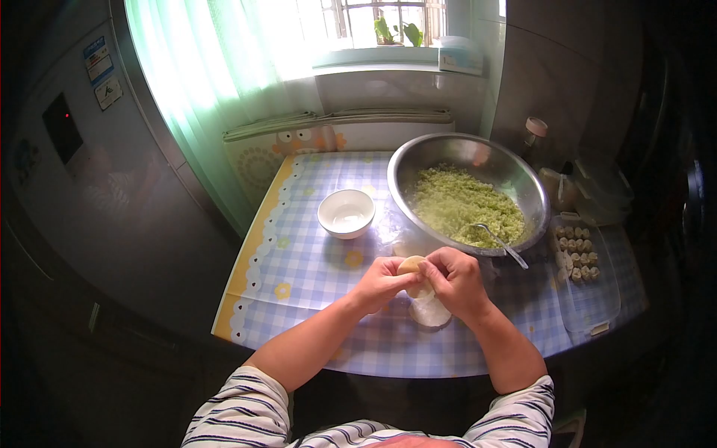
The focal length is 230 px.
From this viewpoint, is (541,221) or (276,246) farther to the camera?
(276,246)

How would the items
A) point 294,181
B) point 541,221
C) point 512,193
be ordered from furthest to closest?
point 294,181
point 512,193
point 541,221

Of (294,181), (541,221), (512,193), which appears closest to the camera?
(541,221)

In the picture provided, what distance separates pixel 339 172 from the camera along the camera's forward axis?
2.020 ft

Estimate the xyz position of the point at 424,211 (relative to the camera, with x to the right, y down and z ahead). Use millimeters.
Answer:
(155, -12, 484)

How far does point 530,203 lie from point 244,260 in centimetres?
65.3

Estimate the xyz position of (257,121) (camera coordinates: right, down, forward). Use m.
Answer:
(-0.325, -0.327, 0.687)

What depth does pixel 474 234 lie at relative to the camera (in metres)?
0.431

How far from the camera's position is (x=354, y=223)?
45.3 cm

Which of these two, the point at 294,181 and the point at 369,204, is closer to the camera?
the point at 369,204

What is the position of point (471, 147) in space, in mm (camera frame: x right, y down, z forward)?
(267, -158, 452)

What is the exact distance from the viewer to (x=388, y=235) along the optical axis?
1.418 ft

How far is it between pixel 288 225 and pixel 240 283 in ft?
0.563

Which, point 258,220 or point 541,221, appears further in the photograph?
point 258,220

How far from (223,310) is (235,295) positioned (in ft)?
0.141

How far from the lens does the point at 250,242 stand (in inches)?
19.25

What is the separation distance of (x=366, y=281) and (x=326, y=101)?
0.570 m

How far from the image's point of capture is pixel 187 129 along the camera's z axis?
701 mm

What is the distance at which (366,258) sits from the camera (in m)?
0.437

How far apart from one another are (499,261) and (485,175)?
235mm

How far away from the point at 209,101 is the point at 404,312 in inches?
34.61

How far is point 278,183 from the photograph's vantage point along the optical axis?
61.5cm

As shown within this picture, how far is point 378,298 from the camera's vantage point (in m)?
0.305
